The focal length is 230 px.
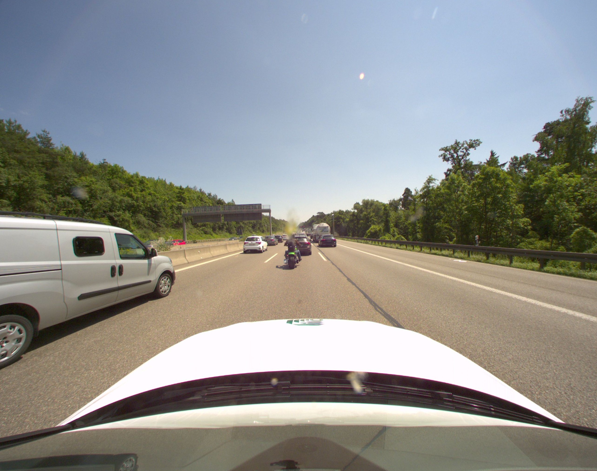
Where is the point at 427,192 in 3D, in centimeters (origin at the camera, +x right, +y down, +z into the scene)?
(2033, -673, 3505)

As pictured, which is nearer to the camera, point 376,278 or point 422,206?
point 376,278

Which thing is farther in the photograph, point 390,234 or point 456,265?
point 390,234

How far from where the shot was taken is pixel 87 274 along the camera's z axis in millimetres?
3772

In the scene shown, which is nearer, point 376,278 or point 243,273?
point 376,278

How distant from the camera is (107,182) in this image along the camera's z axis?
4794 centimetres

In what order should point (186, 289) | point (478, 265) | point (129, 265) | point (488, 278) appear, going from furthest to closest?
1. point (478, 265)
2. point (488, 278)
3. point (186, 289)
4. point (129, 265)

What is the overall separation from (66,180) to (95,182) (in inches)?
241

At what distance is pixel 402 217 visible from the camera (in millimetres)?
71307

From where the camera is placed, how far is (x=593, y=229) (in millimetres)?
21995

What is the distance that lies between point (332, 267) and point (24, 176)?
4507 cm

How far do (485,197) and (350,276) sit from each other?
24.8 m

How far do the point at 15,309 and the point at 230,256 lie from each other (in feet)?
48.3

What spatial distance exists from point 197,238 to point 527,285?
235 ft

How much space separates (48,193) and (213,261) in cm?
4084

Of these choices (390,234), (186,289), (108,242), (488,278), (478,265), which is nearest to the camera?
(108,242)

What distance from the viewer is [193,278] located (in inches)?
329

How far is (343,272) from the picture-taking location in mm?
8978

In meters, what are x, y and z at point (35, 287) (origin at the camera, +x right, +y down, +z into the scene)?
(-3.50, 0.68, 3.05)

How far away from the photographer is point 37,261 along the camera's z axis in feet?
10.2

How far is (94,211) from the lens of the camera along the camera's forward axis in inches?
1594

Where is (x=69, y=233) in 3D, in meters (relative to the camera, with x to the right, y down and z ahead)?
(-3.58, -0.03, 3.58)

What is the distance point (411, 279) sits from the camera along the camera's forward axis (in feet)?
23.9
